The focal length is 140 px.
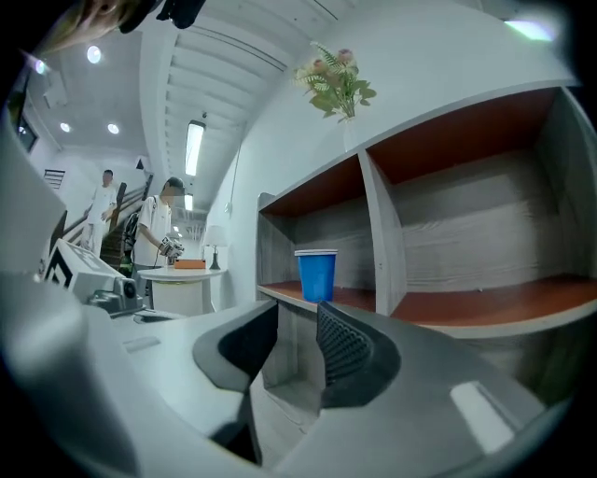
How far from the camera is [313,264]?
211mm

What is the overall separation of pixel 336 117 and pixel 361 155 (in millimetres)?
344

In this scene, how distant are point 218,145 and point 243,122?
61.1cm

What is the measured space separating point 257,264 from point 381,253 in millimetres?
304

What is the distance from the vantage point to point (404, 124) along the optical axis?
11.4cm

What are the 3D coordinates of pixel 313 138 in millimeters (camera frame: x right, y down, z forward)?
(53, -348, 442)

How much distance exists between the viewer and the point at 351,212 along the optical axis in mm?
308

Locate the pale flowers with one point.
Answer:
(341, 82)

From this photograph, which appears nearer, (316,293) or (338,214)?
(316,293)

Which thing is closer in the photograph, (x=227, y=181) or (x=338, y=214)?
(x=338, y=214)

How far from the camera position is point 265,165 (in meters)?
0.747

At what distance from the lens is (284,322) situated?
1.246ft

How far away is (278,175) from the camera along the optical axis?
610 millimetres

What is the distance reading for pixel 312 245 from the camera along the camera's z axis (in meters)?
0.393

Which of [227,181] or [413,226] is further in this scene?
[227,181]

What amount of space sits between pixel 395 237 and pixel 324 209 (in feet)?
0.709

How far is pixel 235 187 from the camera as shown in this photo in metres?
1.243

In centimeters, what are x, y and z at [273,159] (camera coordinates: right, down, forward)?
(-13.0, -40.0, 67.2)
